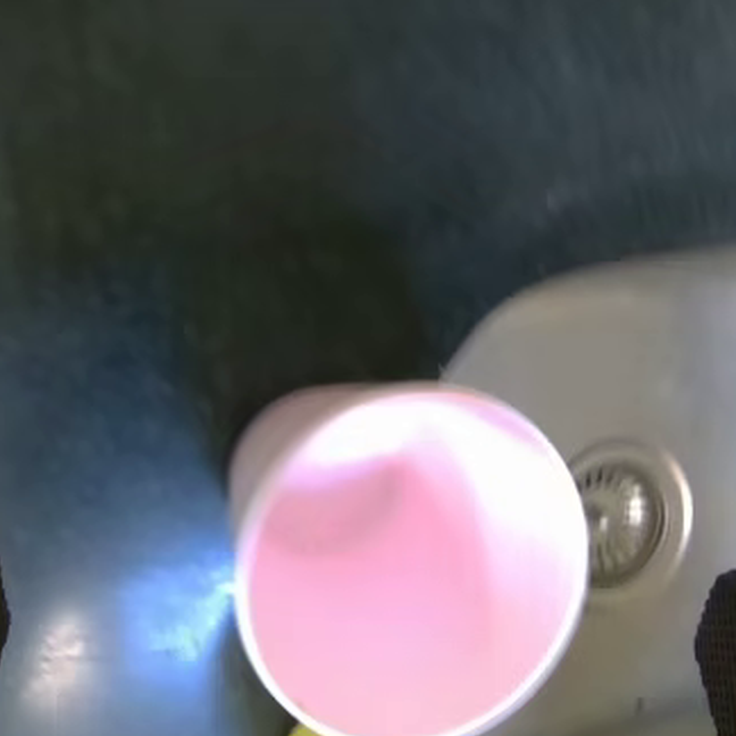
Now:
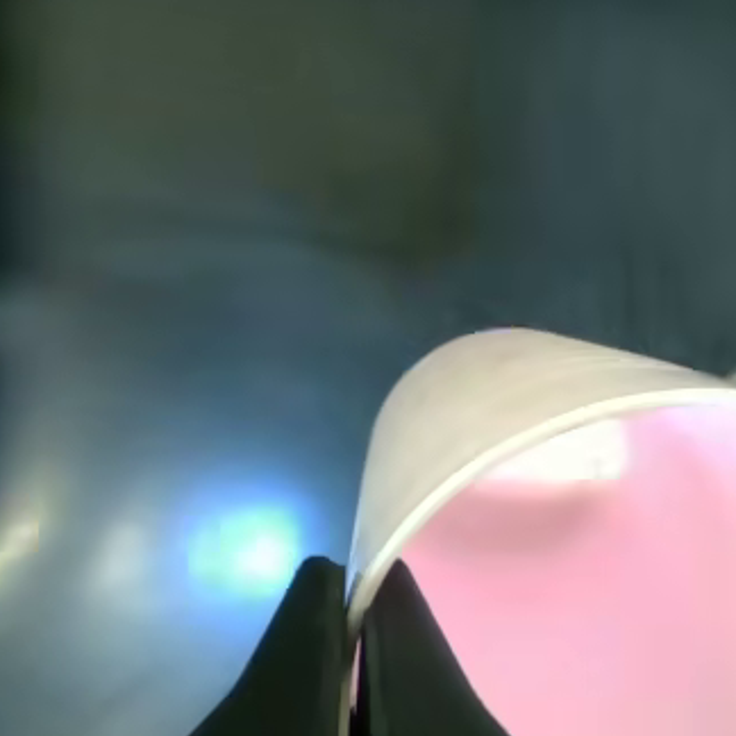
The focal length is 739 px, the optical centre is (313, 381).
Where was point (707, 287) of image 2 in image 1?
[400, 192]
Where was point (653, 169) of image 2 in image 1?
[269, 64]
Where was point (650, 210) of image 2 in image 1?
[287, 117]
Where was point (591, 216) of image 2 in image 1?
[209, 150]
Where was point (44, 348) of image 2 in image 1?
out of view
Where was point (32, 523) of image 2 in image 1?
out of view
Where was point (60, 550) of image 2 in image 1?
out of view
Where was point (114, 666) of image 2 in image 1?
out of view
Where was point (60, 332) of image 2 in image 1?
out of view
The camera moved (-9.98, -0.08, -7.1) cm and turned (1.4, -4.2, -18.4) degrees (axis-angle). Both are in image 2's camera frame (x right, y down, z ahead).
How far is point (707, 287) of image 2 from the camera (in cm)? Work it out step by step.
Same point in image 1: (400, 192)
Lens distortion: small
With the camera's turn undone = (400, 192) rotated by (-1.4, 4.2, 18.4) degrees = (507, 254)
Disparity in x = 507 − 707 = -200 px
Pixels from centre = 507 − 313 = 194 px
Depth = (focal length × move right − pixels from centre × move ahead) / disparity = (739 × (-9.98) − 194 × (-7.1)) / (-200) = (-7375.22 − (-1377.4)) / (-200) = -5997.82 / (-200) = 30.0 cm
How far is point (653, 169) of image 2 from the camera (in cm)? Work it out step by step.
Same point in image 1: (269, 64)
Lens distortion: small
With the camera's turn undone = (269, 64) rotated by (-1.4, 4.2, 18.4) degrees = (421, 95)
Disparity in x = 421 − 653 = -232 px
Pixels from centre = 421 − 313 = 108 px
Depth = (focal length × move right − pixels from centre × move ahead) / disparity = (739 × (-9.98) − 108 × (-7.1)) / (-232) = (-7375.22 − (-766.8)) / (-232) = -6608.42 / (-232) = 28.5 cm
